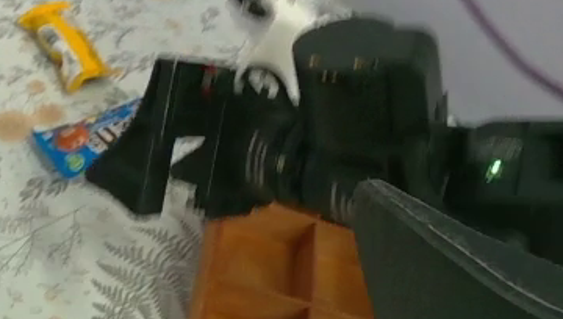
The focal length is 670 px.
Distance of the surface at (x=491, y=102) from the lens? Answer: 0.900 metres
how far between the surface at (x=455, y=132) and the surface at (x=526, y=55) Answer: 0.513 metres
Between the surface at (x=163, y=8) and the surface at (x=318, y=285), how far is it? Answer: 0.384 metres
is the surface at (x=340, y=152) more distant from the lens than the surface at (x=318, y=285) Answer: No
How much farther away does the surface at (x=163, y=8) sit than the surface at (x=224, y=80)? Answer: 0.388 metres
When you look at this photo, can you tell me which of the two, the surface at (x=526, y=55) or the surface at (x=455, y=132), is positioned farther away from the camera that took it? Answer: The surface at (x=526, y=55)
